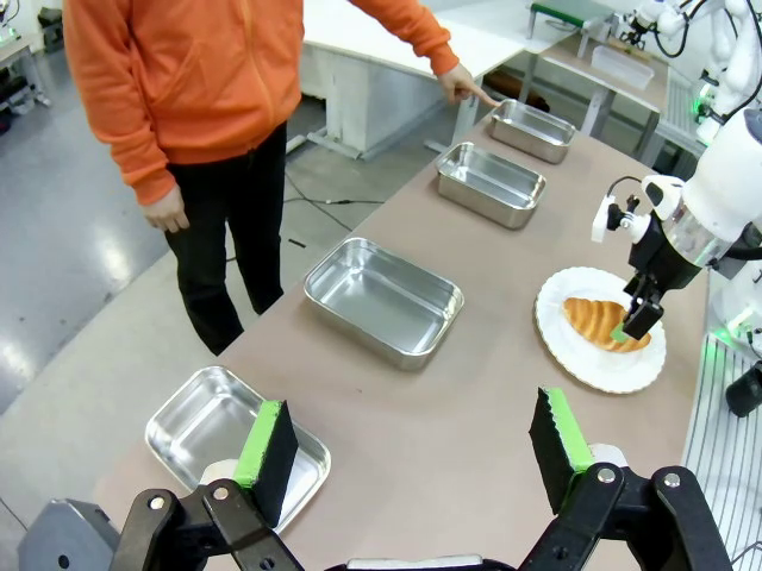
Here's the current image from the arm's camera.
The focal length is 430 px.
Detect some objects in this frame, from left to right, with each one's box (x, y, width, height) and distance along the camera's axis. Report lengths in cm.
1. white table: [95, 125, 611, 445], 46.0 cm
2. metal tray: [145, 366, 186, 167], 45.7 cm
3. white table: [302, 0, 266, 158], 197.9 cm
4. metal tray: [305, 238, 159, 132], 57.6 cm
5. metal tray: [437, 143, 108, 87], 77.4 cm
6. metal tray: [489, 99, 87, 65], 92.2 cm
7. white table: [524, 36, 145, 122], 146.7 cm
8. white plate: [536, 268, 130, 126], 53.0 cm
9. clear plastic container: [592, 45, 63, 44], 141.9 cm

